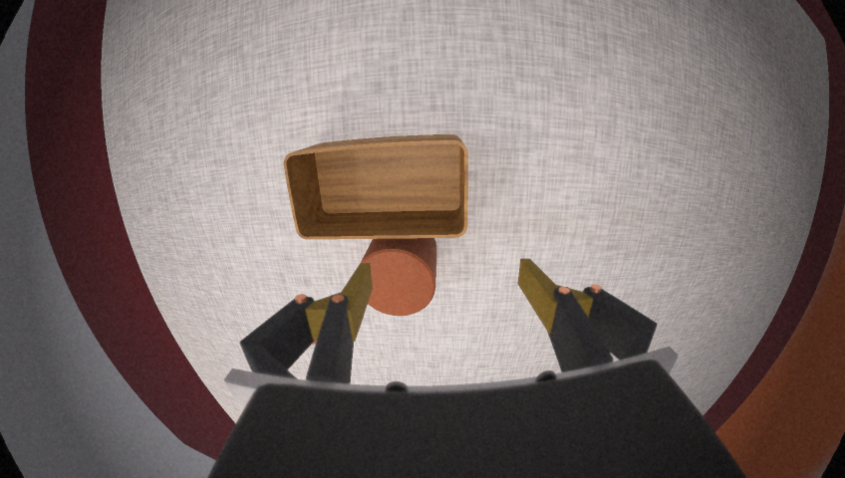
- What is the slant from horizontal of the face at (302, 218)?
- 90°
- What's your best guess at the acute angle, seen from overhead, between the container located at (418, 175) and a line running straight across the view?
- 2°
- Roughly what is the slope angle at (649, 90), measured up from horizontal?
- 0°
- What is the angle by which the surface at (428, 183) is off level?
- 0°
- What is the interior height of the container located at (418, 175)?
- 0.042 meters
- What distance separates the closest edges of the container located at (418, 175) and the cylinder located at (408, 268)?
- 0.004 meters
